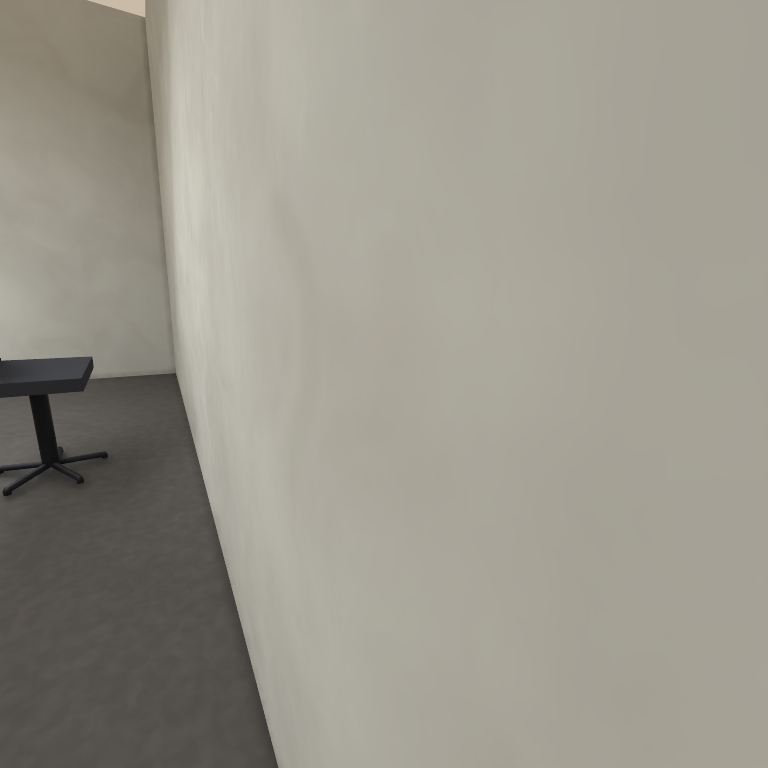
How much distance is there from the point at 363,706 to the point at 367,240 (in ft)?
1.502

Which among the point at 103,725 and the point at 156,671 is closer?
the point at 103,725

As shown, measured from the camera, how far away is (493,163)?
20.7cm

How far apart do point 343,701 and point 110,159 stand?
3948 mm

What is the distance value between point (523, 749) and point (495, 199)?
0.293 meters

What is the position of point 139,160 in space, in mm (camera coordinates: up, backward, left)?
(1750, -3232, 1914)

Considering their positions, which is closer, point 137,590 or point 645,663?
point 645,663

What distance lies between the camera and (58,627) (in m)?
1.200

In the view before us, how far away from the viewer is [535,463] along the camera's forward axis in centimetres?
20.0

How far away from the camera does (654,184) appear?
0.469ft

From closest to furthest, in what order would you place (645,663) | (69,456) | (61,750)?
1. (645,663)
2. (61,750)
3. (69,456)

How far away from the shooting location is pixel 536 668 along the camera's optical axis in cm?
21.1

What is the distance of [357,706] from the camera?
442mm

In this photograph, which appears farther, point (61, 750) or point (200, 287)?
point (200, 287)

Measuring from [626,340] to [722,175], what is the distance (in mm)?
57

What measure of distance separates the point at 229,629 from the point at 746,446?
4.681 ft

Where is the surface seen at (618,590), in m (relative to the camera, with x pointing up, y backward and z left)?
(-0.084, -0.168, -0.095)

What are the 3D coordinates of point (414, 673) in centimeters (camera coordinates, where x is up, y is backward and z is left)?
(-22.8, -32.5, -2.4)

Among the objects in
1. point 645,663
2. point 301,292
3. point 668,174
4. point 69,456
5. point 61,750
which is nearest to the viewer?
point 668,174

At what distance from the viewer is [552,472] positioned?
7.54 inches

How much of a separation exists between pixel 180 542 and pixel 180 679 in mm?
587

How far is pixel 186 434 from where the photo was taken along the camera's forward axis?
252.0cm

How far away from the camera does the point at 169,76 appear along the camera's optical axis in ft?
5.662
